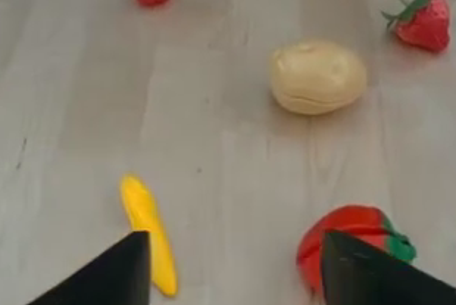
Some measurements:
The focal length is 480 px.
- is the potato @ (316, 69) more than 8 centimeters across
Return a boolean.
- false
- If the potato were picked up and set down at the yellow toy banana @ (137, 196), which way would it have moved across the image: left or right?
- left
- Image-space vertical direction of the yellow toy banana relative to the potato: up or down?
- down
